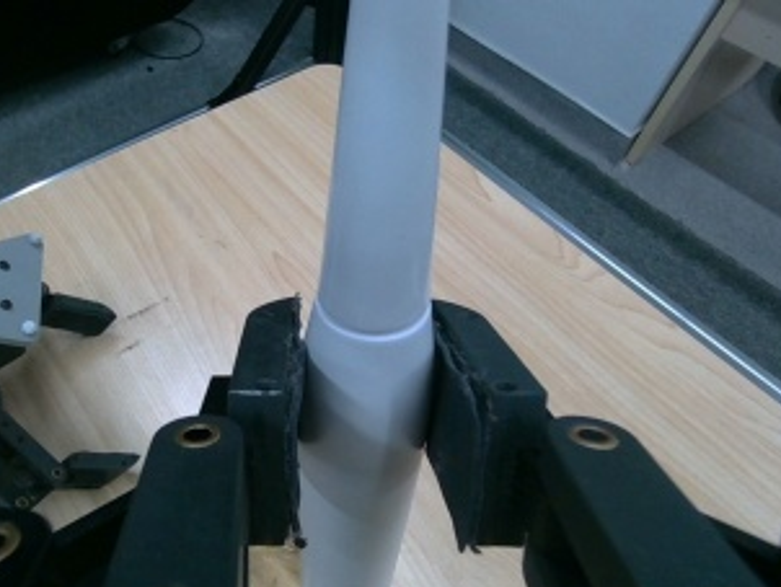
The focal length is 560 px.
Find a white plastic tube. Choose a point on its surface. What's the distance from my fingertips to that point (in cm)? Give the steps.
Where the fingertips would meet: pixel (356, 342), depth ≈ 11.2 cm
White plastic tube: pixel (371, 342), depth ≈ 8.3 cm
Ahead = object depth - fingertip depth = 8.3 - 11.2 = -2.9 cm
Right of the fingertips ≈ 0.0 cm
Down from the fingertips ≈ -0.2 cm
Total distance = √(ahead² + right² + down²) = √((-2.9)² + 0.0² + (-0.2)²) = 2.9 cm
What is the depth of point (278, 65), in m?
1.584
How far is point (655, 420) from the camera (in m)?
0.340
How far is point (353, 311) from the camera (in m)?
0.082
